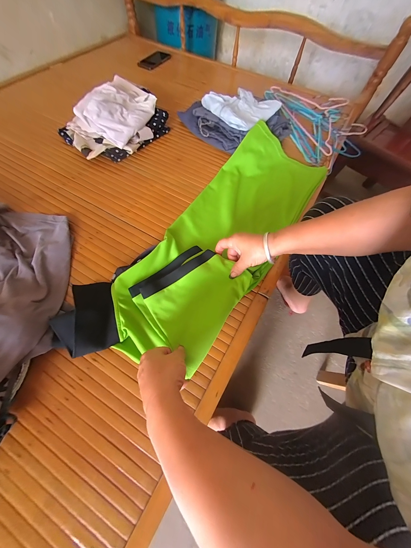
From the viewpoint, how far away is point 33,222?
1.482 feet

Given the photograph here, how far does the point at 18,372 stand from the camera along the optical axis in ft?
1.021

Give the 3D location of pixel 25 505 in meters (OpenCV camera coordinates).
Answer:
(-0.242, 0.312, 0.266)

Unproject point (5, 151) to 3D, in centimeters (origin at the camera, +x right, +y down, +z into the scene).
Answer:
(-56.7, -34.7, 55.8)

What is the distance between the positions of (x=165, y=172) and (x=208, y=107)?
26.4cm

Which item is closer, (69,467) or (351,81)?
(69,467)

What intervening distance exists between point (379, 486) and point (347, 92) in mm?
1718

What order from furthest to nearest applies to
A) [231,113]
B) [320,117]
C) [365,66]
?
1. [365,66]
2. [320,117]
3. [231,113]

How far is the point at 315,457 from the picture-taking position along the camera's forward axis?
242 mm

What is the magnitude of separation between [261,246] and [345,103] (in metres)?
0.762

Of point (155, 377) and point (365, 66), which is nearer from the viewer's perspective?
point (155, 377)

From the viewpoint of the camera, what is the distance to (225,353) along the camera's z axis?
355 mm

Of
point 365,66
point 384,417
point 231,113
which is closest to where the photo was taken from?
point 384,417

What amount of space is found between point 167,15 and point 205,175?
107.5cm

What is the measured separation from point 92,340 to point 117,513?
9.12 inches

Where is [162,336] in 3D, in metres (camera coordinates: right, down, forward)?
(-0.075, 0.110, 0.348)

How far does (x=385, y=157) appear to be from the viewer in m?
0.695

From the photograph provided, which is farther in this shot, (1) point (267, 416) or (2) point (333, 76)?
(2) point (333, 76)

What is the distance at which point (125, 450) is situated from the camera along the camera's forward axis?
0.965 feet

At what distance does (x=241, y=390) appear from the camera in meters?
0.593

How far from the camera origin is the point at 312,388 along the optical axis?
619mm

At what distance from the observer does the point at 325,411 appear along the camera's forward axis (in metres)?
0.593

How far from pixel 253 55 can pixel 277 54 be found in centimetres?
13.1
